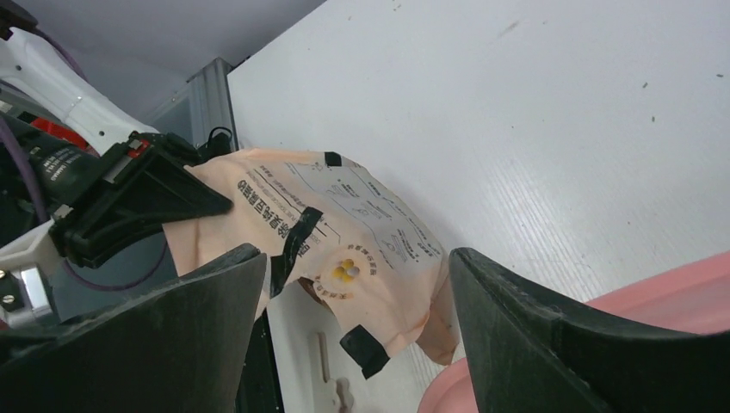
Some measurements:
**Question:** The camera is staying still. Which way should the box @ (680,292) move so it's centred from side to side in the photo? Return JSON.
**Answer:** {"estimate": "left"}

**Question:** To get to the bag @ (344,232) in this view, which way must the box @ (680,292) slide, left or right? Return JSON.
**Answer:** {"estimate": "left"}

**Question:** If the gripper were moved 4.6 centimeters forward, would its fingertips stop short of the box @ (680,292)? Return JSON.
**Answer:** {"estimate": false}

